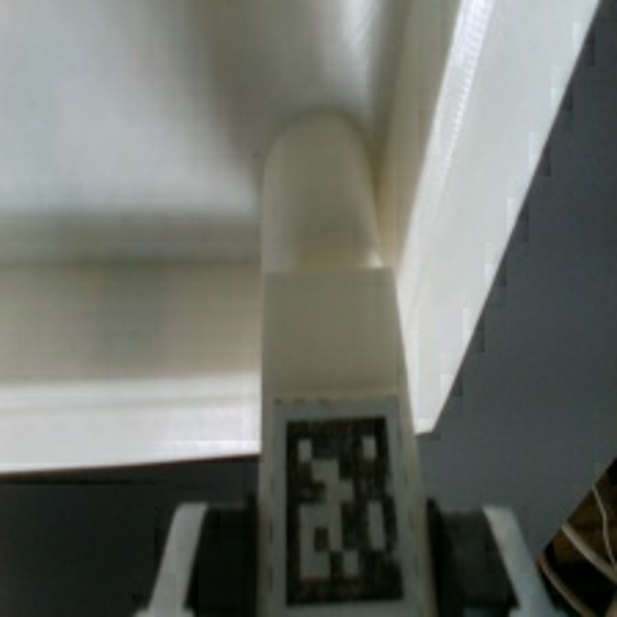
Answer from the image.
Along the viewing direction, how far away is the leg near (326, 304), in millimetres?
86 millimetres
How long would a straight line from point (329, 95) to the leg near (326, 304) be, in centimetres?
4.6 centimetres
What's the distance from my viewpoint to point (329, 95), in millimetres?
118 millimetres
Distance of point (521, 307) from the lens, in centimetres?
17.6 centimetres
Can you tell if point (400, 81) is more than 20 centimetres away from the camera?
no
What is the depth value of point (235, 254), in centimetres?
14.3 centimetres
